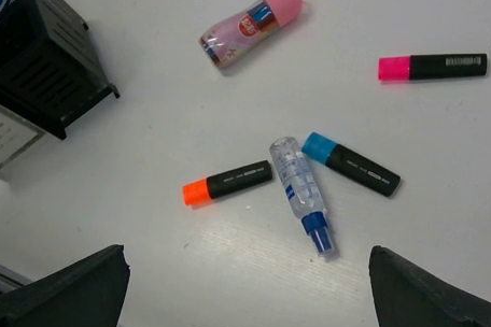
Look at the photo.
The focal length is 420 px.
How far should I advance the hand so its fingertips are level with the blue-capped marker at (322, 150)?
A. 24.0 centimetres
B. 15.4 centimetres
A. 24.0 centimetres

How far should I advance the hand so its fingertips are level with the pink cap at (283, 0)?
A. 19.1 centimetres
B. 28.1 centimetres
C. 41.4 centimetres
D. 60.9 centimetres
C. 41.4 centimetres

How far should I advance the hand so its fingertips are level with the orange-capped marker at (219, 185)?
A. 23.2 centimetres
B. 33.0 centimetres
A. 23.2 centimetres

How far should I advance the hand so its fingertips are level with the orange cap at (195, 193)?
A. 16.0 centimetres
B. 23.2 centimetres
B. 23.2 centimetres

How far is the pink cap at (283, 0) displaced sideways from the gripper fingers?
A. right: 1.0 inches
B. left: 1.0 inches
A. right: 1.0 inches

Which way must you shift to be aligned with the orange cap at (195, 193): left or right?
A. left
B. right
A. left

